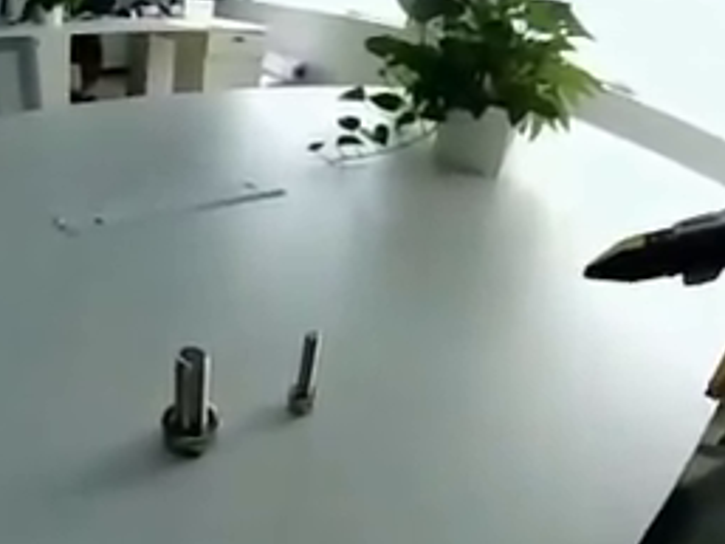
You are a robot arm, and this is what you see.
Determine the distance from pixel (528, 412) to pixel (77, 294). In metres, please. 0.390 metres
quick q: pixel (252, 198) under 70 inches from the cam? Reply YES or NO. YES
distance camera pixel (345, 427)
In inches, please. 15.6 inches
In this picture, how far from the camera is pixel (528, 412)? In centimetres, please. 45.2 centimetres
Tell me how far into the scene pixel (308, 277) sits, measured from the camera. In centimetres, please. 57.6 centimetres
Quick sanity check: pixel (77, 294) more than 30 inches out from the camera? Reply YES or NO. NO
